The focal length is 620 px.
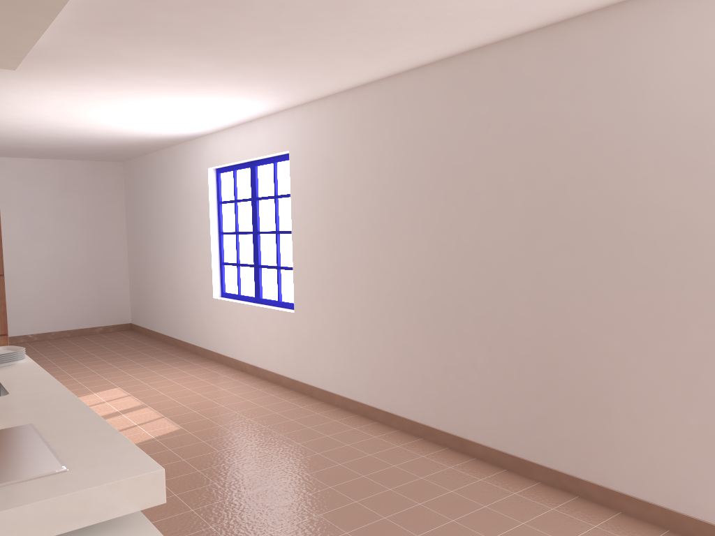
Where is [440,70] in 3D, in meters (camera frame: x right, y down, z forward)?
(0.53, -1.25, 3.92)

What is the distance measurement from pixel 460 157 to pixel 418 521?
2114 mm

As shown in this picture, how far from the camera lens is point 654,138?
2.87 m

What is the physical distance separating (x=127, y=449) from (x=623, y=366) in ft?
7.64

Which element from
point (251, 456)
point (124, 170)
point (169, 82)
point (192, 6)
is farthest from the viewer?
point (124, 170)

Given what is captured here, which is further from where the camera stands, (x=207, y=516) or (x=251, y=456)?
(x=251, y=456)

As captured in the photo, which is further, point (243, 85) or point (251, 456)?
point (243, 85)

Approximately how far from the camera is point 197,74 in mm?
4105

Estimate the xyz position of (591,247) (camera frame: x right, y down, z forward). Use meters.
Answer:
(1.19, -0.11, 3.16)

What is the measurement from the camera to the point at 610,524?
9.79ft

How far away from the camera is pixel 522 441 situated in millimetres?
3585

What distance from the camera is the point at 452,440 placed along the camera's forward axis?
4.03 metres

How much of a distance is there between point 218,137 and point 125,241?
137 inches

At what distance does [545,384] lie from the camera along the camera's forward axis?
3433 millimetres

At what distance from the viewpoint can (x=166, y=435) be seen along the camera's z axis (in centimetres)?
446

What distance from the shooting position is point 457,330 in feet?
12.9

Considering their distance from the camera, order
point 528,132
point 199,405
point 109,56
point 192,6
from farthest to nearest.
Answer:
point 199,405, point 109,56, point 528,132, point 192,6

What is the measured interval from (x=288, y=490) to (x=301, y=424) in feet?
3.80

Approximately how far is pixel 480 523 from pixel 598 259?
4.72ft

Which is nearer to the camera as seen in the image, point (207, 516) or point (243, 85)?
point (207, 516)

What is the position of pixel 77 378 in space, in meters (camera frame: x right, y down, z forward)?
(-2.83, 1.12, 6.26)

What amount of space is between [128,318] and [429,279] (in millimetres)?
6522

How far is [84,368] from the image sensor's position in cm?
670
